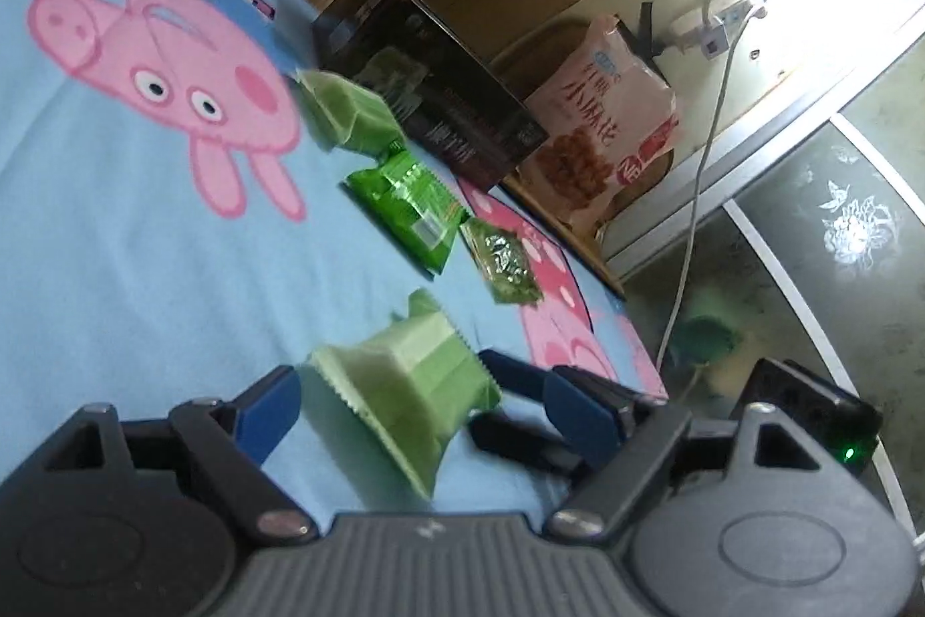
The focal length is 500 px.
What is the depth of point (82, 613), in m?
0.035
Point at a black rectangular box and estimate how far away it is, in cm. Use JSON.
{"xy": [424, 81], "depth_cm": 35.6}
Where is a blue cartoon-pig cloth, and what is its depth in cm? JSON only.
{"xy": [50, 267], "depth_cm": 10.5}
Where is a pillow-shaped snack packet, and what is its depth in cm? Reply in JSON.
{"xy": [410, 388], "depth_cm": 15.6}
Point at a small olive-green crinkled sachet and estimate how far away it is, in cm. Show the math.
Pixel: (500, 260)
Opposite edges: (481, 219), (524, 305)
Apparent size = sqrt((524 - 481)^2 + (305 - 219)^2) = 96 px
Physical size ≈ 7.0 cm
Distance from the camera = focal length * physical size / apparent size = 500 * 7.0 / 96 = 36.5 cm
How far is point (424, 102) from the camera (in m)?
0.369
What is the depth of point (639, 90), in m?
0.561
